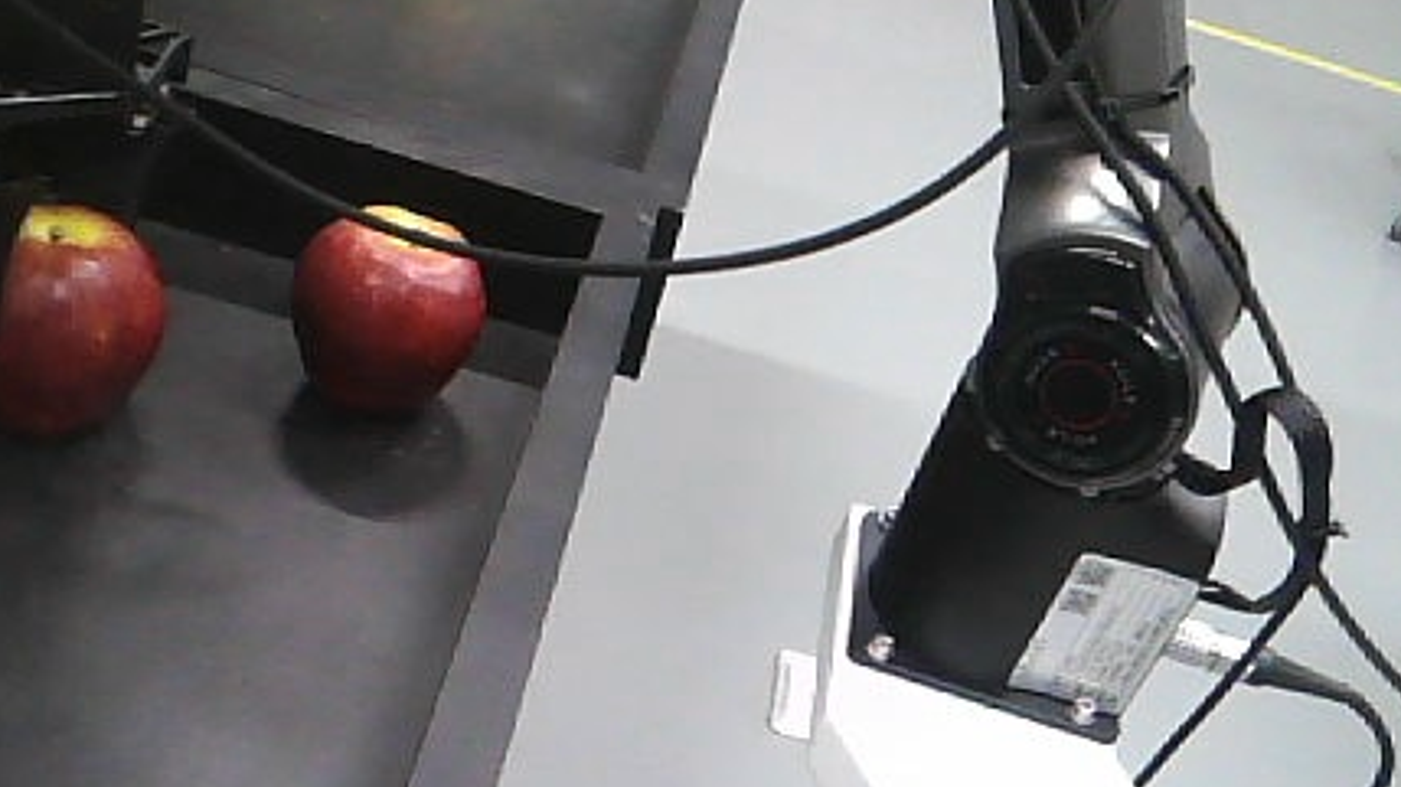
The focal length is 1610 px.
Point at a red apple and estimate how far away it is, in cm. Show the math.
Pixel: (390, 311)
Edge pixels: (293, 296), (467, 353)
Apparent size = √((467 − 293)² + (353 − 296)²) = 183 px
Actual size ≈ 7.2 cm
Distance = focal length × actual size / apparent size = 1610 × 7.2 / 183 = 63.3 cm
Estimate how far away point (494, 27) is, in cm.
100.8
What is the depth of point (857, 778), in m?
0.483
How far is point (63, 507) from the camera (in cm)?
59.9
